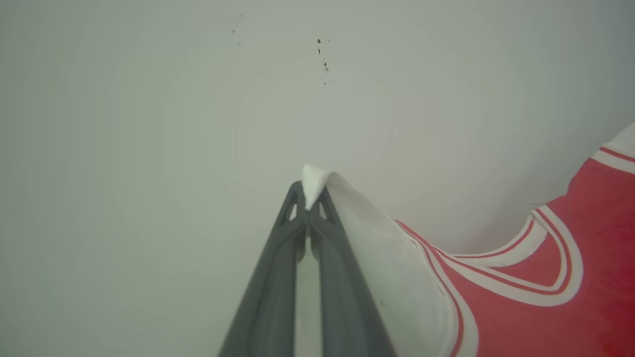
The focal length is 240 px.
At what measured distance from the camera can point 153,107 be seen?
0.357 meters

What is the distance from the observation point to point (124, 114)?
351 millimetres

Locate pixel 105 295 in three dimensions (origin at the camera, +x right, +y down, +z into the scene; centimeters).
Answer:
(-28.6, 17.1, 31.5)

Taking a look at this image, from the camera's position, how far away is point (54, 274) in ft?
0.993

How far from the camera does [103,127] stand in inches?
13.63

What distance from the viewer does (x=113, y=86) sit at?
1.140 feet

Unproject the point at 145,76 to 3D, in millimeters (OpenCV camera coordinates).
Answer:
(-254, -140, 353)

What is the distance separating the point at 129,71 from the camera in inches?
13.79

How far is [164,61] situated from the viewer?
13.98 inches

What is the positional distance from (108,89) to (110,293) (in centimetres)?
29.3

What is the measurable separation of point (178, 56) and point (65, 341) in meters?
0.432

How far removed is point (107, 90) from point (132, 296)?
30.1 cm

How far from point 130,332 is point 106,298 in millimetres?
57

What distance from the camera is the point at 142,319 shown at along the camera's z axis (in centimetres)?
31.9

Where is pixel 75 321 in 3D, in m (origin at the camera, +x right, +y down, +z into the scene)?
(-0.323, 0.204, 0.303)

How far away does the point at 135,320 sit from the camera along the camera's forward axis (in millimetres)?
316
